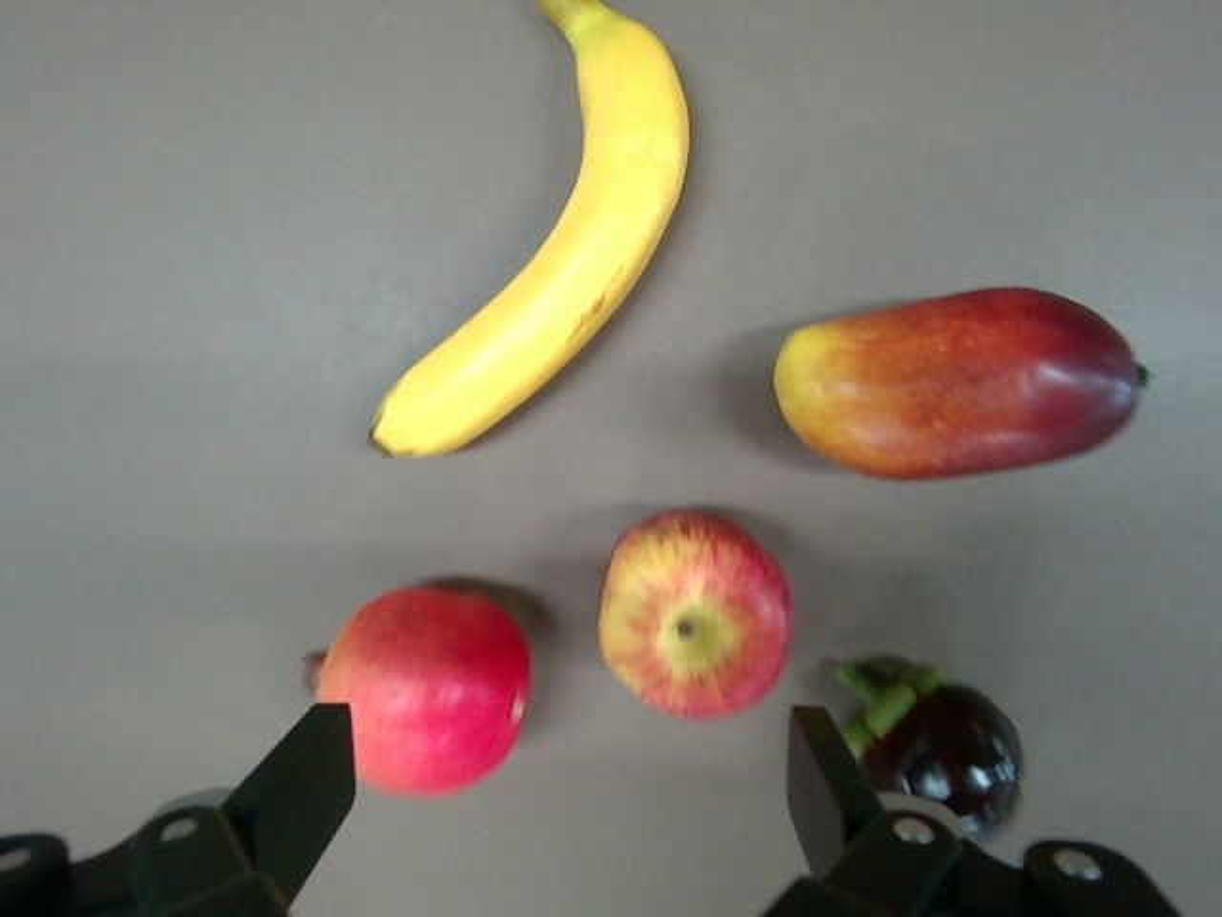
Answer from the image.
Question: Which way should the camera pan to push the elongated red-yellow fruit near (1007, 377) further from the centre of the view, left or right?
A: right
B: left
Answer: B: left

Question: If paper is unrolled rightward across the image from beyond both, which of the yellow banana or the elongated red-yellow fruit near (1007, 377) vanishes under it second?
A: the elongated red-yellow fruit
B: the yellow banana
Answer: A: the elongated red-yellow fruit

